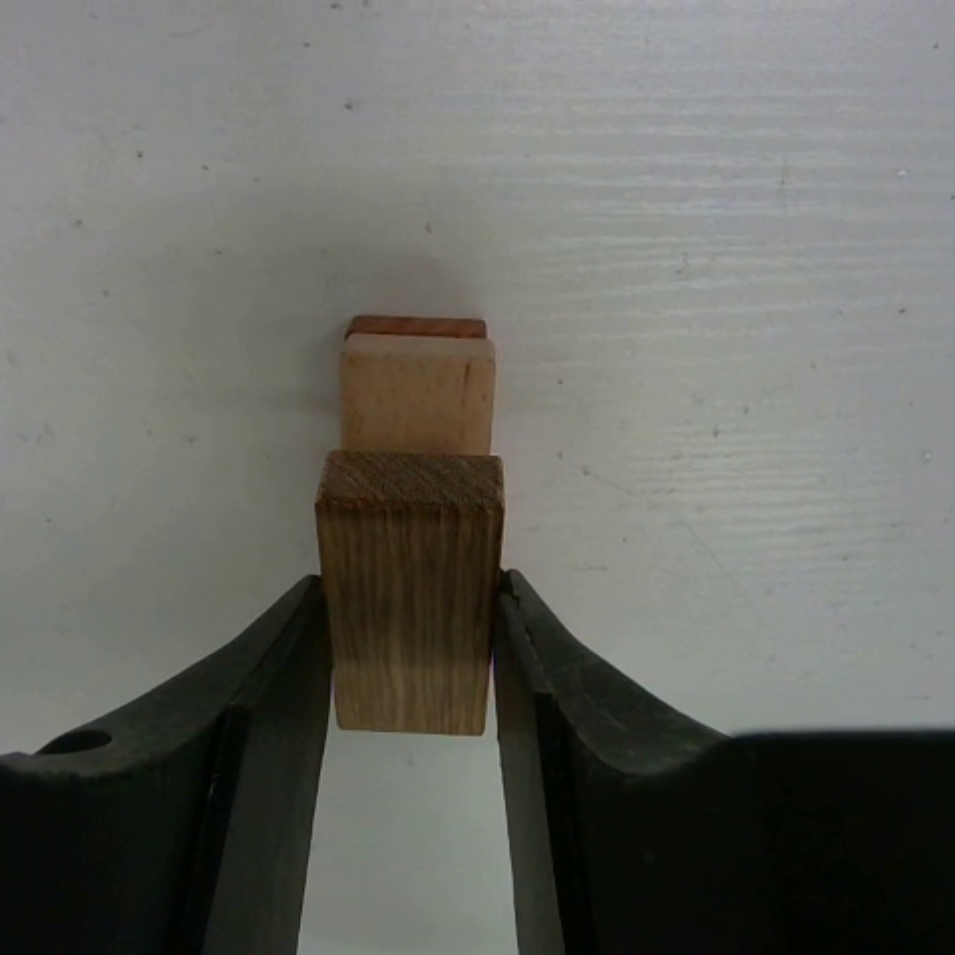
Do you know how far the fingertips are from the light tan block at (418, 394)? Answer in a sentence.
The distance from the fingertips to the light tan block at (418, 394) is 1.4 inches.
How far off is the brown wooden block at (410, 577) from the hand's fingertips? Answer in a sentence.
The Euclidean distance from the gripper fingertips to the brown wooden block at (410, 577) is 0.6 inches.
